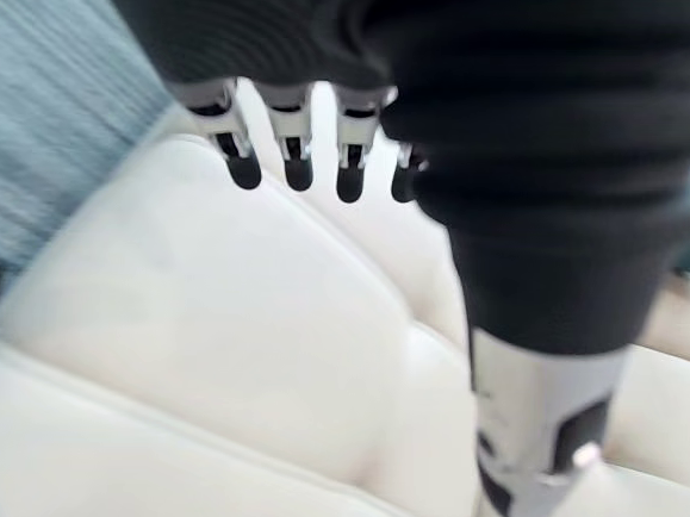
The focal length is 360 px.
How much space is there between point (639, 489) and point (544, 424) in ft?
2.053

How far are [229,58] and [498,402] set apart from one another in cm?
8.3

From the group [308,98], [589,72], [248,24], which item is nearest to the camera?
[589,72]

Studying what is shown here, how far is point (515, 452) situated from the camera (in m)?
0.070

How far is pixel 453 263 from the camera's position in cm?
6.2

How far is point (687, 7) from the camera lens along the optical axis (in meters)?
0.035

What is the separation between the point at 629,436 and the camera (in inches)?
20.27

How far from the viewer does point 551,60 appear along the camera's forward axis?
39 mm

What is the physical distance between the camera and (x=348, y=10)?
51mm

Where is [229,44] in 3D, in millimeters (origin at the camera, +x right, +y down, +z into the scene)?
(-21, -39, 66)

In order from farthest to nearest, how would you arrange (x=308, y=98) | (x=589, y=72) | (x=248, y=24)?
1. (x=308, y=98)
2. (x=248, y=24)
3. (x=589, y=72)

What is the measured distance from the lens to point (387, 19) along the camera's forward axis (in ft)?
0.157

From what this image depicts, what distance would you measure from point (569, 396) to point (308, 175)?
5.95 inches

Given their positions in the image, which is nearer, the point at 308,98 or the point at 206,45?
the point at 206,45

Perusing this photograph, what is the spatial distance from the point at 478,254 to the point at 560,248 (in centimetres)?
1.1

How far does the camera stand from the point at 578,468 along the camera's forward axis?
7.0 centimetres

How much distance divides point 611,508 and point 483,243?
640 millimetres

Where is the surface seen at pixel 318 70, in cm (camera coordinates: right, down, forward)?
(-0.5, -3.7, 7.1)

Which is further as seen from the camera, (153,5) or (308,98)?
(308,98)

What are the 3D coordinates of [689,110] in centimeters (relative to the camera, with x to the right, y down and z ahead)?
(3.9, -1.7, 4.0)

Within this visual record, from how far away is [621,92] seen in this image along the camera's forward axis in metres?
0.039

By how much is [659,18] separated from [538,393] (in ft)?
0.173

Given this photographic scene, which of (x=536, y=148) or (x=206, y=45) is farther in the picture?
(x=206, y=45)
